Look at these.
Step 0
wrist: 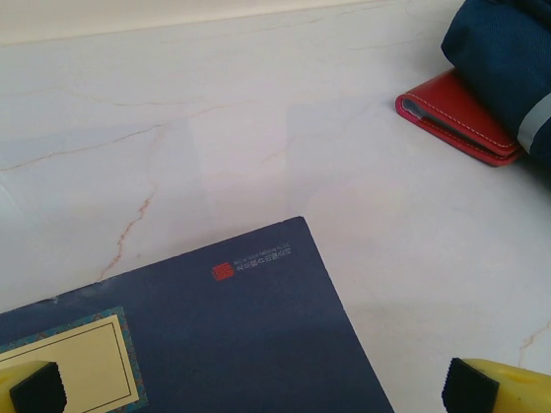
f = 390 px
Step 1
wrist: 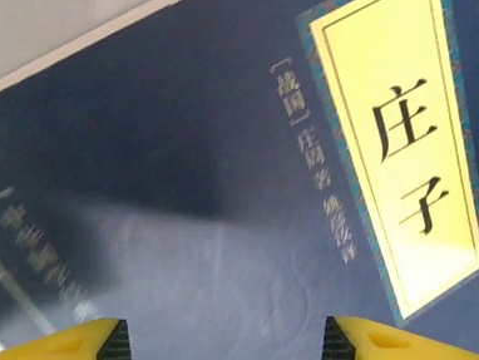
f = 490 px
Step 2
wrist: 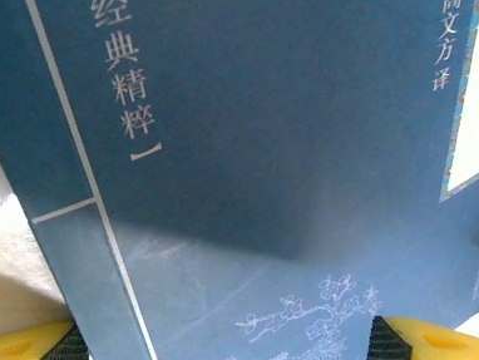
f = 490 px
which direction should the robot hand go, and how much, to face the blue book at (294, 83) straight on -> Right 10mm, up 48mm.
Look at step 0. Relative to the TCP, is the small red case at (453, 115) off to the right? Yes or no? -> Yes.
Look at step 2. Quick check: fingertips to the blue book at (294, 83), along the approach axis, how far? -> 9mm.
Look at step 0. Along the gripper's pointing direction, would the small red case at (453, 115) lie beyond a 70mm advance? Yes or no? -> Yes.
